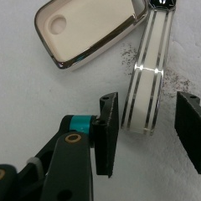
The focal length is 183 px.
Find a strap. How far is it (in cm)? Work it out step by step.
Pixel: (148, 84)
Opposite edges: (136, 62), (164, 67)
Size in pixels = √((164 - 136)² + (67 - 62)²) = 28 px
Real size ≈ 1.6 cm
Depth = focal length · real size / size in pixels = 183 · 1.6 / 28 = 10.5 cm
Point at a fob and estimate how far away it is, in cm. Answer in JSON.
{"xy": [88, 29], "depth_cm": 11.4}
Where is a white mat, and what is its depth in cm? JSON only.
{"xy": [5, 104], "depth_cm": 12.4}
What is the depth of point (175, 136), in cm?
10.9
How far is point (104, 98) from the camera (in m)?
0.088
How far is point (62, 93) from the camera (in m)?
0.119
